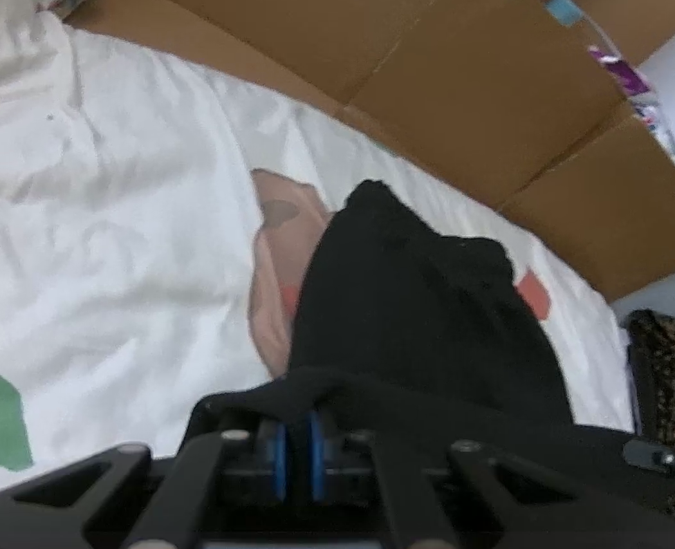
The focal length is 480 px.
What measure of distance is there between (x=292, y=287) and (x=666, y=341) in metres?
0.518

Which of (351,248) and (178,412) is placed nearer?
(178,412)

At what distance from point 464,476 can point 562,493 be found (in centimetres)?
1.9

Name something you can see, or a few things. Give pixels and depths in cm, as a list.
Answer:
- white bed cover (39,206): 22.0 cm
- pink garment (278,259): 29.9 cm
- black garment (419,297): 29.7 cm
- flattened cardboard sheet (361,15): 42.1 cm

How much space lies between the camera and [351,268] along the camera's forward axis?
286 mm

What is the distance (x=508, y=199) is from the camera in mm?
526

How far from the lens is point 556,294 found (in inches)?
19.60

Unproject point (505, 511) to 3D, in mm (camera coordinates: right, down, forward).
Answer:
(28, 38, 67)

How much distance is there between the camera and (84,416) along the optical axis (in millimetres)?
187

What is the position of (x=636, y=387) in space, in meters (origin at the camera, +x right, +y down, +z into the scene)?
(0.389, 0.138, 0.514)

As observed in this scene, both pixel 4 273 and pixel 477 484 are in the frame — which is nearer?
pixel 477 484

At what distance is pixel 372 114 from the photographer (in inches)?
19.46

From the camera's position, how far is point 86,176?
0.805 ft

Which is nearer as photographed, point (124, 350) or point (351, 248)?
point (124, 350)

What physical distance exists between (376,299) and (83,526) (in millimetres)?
232

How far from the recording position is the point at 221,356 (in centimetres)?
24.1

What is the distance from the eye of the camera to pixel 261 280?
0.924 feet

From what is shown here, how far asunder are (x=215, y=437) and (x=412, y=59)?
44.0 centimetres
